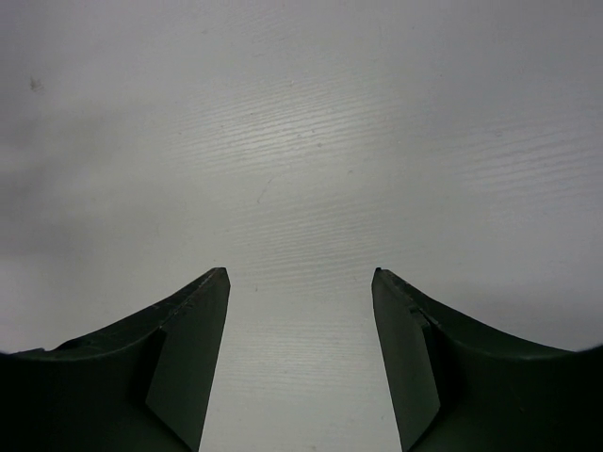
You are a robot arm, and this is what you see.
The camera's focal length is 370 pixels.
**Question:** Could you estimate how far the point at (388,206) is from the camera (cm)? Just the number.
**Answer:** 24.9

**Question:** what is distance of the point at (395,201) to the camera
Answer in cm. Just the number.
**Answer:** 24.7

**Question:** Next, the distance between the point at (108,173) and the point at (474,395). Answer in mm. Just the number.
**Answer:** 352

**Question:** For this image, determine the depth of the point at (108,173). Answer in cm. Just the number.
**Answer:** 33.9

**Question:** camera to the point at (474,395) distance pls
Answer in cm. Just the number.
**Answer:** 6.1

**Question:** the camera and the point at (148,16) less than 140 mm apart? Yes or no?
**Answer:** no

